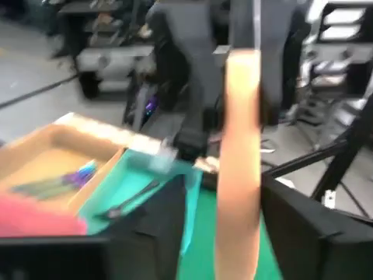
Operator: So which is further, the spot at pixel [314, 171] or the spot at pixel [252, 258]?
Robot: The spot at pixel [314, 171].
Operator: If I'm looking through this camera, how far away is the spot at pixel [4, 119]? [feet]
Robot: Roughly 7.4ft.
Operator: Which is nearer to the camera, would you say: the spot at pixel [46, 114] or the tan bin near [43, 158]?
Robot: The tan bin near [43, 158].
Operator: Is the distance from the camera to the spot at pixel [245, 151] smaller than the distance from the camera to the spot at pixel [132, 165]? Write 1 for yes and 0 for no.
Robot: 1
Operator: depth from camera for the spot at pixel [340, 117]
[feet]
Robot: Roughly 12.1ft.
